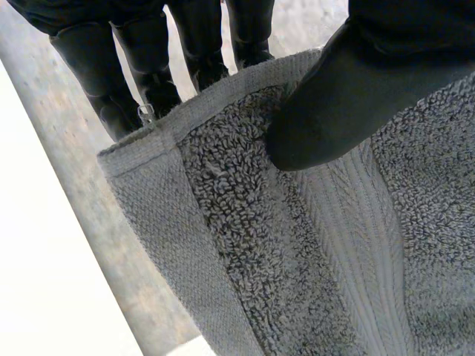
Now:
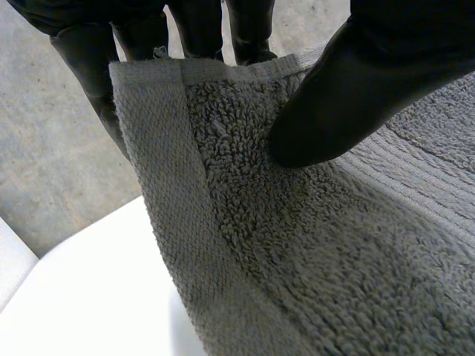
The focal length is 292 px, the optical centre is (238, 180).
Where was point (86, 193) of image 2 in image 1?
[189, 316]
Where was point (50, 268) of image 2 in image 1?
out of view
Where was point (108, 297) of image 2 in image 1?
out of view
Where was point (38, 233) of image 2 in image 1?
[152, 346]
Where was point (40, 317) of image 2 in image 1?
out of view
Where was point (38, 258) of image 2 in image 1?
out of view
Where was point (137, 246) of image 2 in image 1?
out of view
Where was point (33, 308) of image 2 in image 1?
out of view
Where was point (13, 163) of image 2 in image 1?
[145, 291]
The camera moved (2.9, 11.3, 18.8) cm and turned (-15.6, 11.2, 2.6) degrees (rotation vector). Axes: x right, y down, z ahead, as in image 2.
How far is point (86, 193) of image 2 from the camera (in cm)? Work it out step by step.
In image 1: (189, 316)
Lens distortion: small
Without the rotation = (189, 316) rotated by (15.6, -11.2, -2.6) degrees = (139, 235)
Shift in x = 139 - 86 = 53 px
Pixels from centre = 139 - 238 = -99 px
Depth = (focal length · move right - pixels from centre · move ahead) / shift = (292 · 2.9 - (-99) · 18.8) / 53 = (846.8 - (-1861.2)) / 53 = 2708 / 53 = 51.1 cm
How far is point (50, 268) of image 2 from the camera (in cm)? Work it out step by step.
In image 1: out of view, so can't triangulate
Depth by eye ≈ 42.2 cm
